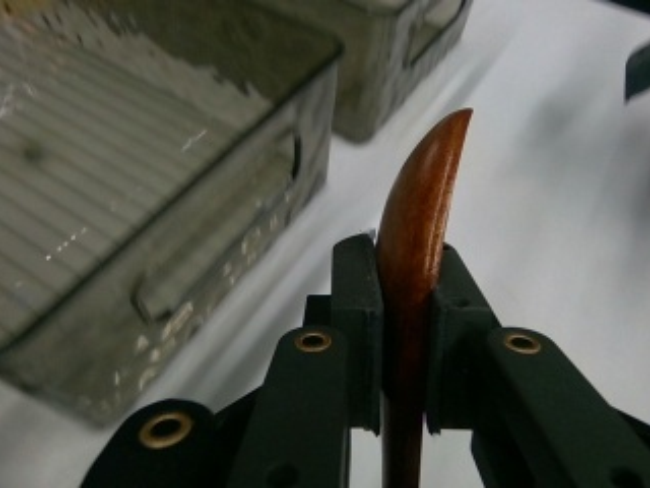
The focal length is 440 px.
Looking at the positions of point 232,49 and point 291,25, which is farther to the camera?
point 232,49

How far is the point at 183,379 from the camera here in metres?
0.173

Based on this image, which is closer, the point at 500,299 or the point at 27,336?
the point at 27,336

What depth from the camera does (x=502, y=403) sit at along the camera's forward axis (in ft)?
0.200

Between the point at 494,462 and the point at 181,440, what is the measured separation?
0.045m

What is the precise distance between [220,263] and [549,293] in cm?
15.1

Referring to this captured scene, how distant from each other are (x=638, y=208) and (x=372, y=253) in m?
0.220

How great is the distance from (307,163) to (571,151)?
172 millimetres

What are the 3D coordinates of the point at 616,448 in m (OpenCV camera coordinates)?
(0.033, 0.023, 0.047)

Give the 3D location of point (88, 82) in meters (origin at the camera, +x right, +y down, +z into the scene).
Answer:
(-0.136, -0.093, 0.261)

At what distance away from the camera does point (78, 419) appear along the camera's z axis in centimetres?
16.3

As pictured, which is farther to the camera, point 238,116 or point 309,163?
point 238,116

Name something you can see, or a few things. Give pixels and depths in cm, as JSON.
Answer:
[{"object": "reddish-brown wooden utensil", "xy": [423, 194], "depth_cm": 8.2}]

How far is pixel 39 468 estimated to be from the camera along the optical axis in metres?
0.155

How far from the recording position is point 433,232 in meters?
0.082

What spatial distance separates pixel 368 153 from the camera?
247 millimetres

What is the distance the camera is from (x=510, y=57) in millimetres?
308

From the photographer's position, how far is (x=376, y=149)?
0.820 ft
